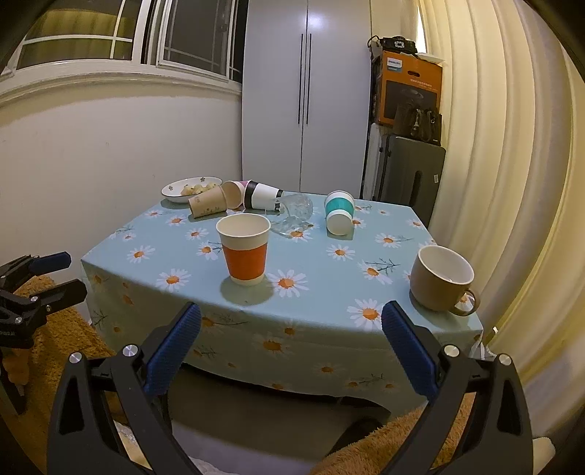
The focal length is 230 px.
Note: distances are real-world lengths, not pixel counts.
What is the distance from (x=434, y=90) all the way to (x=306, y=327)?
5.274 ft

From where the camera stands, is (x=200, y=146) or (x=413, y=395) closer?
(x=413, y=395)

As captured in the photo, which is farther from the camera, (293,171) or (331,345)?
(293,171)

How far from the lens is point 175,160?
1.012 metres

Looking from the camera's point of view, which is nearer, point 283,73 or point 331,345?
point 331,345

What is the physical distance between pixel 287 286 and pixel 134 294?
27.8cm

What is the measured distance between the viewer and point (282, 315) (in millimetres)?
284

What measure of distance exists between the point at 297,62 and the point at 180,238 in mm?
1649

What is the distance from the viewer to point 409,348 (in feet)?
0.250

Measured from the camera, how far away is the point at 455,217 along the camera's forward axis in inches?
41.22

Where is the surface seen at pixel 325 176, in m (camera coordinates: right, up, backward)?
(0.290, 0.537, -1.755)

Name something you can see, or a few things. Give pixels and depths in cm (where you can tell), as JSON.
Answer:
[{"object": "clear glass", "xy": [294, 213]}, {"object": "brown mug", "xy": [441, 278], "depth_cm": 24.3}, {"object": "teal-banded cup", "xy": [340, 213], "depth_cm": 44.6}, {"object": "black-and-white cup", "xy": [263, 196], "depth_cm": 54.4}, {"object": "white wardrobe", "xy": [307, 91], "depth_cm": 142.6}, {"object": "orange-sleeved paper cup", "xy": [246, 249], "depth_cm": 29.1}]

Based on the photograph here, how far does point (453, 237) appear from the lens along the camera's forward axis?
1.036 m

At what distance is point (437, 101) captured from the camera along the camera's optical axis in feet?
3.345

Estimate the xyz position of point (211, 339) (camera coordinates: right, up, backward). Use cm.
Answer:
(-13.2, -16.3, -33.8)

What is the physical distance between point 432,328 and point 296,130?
5.530ft

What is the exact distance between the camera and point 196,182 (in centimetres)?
73.4

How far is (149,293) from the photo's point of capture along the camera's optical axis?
0.315m
